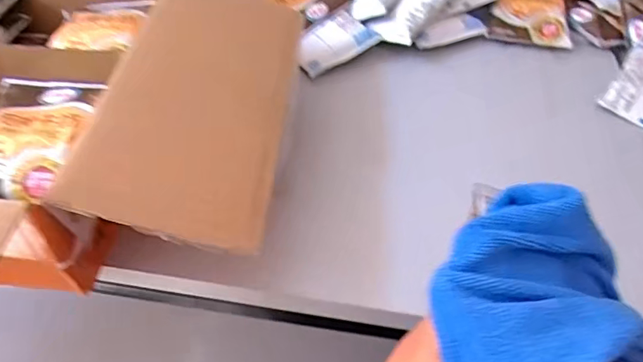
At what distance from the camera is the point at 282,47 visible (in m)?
0.47

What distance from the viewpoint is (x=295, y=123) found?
16.69 inches

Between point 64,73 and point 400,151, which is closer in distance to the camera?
point 64,73

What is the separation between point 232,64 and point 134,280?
19.7 centimetres

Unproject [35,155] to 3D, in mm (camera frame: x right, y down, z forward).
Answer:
(-204, -18, 356)

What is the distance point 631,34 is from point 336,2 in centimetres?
36.1

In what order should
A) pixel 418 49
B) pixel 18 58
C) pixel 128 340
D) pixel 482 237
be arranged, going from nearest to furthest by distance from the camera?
pixel 482 237, pixel 18 58, pixel 418 49, pixel 128 340

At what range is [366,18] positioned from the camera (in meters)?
0.59

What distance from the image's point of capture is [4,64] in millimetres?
419

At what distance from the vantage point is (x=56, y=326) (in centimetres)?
121.7

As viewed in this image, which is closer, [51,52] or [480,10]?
[51,52]

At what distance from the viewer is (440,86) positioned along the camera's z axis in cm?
56.0

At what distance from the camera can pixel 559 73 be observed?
1.889 feet

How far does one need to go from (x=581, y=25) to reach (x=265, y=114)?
449 millimetres

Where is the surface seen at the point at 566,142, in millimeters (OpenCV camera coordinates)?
(245, -38, 503)

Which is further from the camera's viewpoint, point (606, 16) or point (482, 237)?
point (606, 16)

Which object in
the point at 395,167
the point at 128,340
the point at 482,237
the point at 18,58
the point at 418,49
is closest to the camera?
the point at 482,237

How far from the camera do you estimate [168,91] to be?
38.6cm

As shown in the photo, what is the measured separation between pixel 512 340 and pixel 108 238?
12.48 inches

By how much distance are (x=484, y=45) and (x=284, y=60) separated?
0.29m

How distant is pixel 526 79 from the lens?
1.856 ft

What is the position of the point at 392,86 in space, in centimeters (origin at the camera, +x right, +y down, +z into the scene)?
(8.0, -10.6, 55.8)

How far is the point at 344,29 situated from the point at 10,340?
1.09 metres
